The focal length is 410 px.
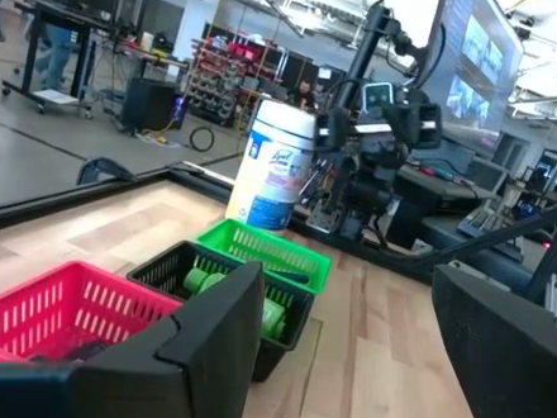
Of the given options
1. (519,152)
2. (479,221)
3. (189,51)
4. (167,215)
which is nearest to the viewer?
(167,215)

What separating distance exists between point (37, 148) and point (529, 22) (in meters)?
4.830

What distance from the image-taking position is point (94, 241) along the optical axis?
0.522 m

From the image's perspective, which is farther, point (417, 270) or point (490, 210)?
point (490, 210)

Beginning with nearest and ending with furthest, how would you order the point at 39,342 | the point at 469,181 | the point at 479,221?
the point at 39,342, the point at 479,221, the point at 469,181

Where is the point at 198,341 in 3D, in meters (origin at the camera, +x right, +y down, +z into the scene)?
(-0.012, 0.021, 0.066)

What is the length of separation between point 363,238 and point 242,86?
14.217 ft

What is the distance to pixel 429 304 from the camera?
26.08 inches

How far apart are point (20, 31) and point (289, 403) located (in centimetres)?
513.7

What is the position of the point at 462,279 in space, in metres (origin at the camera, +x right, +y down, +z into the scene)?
(0.042, 0.016, 0.091)

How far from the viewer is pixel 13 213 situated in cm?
49.3

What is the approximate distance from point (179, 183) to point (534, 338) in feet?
2.650

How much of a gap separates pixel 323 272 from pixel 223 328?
0.446m

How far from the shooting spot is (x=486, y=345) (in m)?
0.077

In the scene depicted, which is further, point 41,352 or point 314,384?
point 314,384

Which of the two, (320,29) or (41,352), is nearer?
(41,352)

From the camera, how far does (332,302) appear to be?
0.568m

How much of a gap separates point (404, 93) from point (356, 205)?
246mm

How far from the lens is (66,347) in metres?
0.333

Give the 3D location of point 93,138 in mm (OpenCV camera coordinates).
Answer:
(-1589, -606, 3667)

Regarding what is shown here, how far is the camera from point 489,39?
4.060ft

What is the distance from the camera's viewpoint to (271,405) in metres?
0.360

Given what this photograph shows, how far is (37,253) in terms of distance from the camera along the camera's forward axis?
0.459 metres
